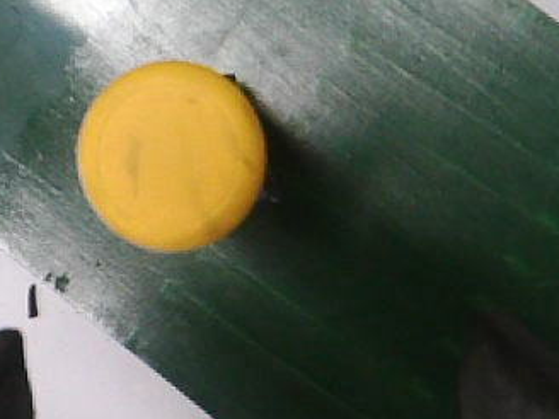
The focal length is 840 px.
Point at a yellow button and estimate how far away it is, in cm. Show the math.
Location: (171, 138)
Endpoints: (171, 62), (171, 251)
Size in the image = 251 - 62 = 189 px
True size: about 3.6 cm
Distance from the camera = focal length * true size / size in the image = 840 * 3.6 / 189 = 16.0 cm
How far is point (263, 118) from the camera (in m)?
0.240
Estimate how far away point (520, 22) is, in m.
0.232
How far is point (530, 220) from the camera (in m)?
0.233
